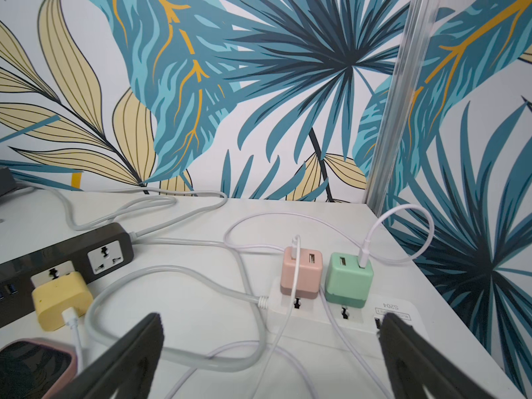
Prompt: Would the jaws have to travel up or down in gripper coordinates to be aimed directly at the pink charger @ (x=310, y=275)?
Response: Down

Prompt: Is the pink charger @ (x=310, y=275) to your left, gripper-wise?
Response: Nope

